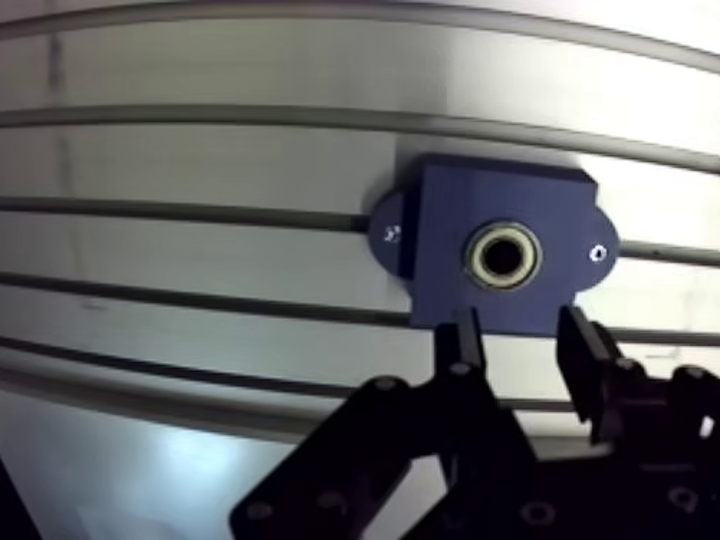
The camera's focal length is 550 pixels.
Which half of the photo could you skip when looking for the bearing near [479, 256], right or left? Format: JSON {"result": "left"}
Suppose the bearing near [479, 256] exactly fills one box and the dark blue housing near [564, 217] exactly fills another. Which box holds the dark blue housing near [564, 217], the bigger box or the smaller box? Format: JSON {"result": "the bigger box"}
